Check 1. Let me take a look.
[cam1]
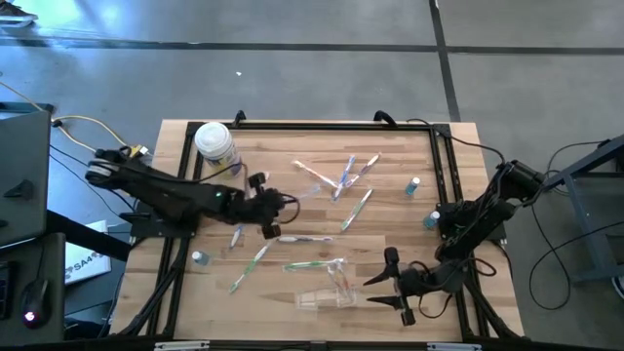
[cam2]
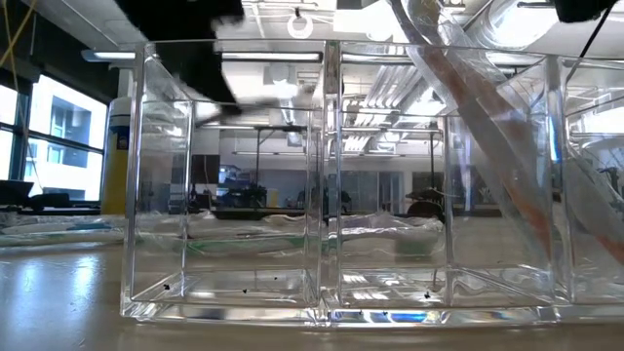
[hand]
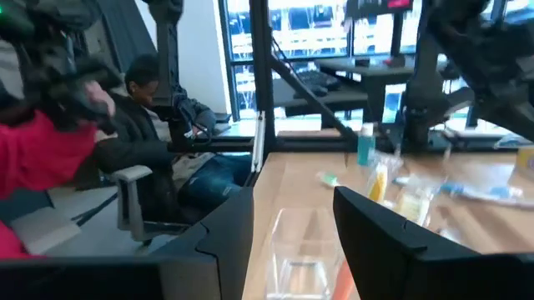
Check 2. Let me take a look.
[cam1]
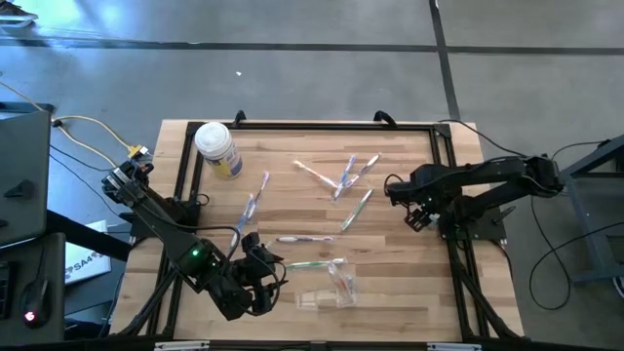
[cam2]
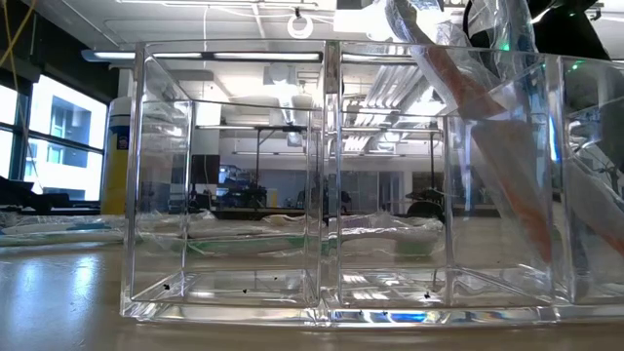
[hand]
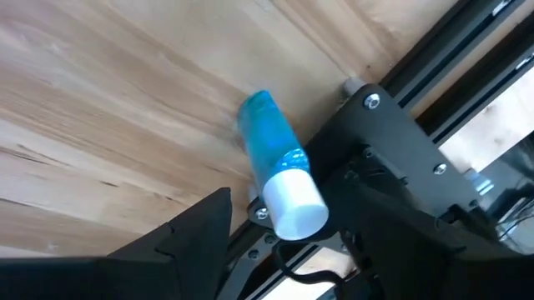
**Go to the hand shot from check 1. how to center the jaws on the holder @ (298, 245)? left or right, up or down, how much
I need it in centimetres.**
right: 2.7 cm, then down: 20.4 cm

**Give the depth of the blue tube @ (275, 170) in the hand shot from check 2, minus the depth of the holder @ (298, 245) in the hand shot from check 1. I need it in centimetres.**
-25.9 cm

